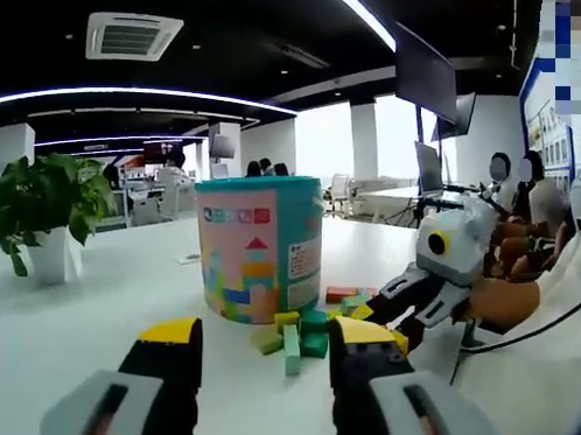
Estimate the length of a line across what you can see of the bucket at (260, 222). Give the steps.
True size ≈ 17.1 cm
Edges: (201, 252), (320, 247)
Apparent size = √((320 − 201)² + (252 − 247)²) = 119 px
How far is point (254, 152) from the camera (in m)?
6.666
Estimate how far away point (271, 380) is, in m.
0.217
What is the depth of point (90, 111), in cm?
430.0
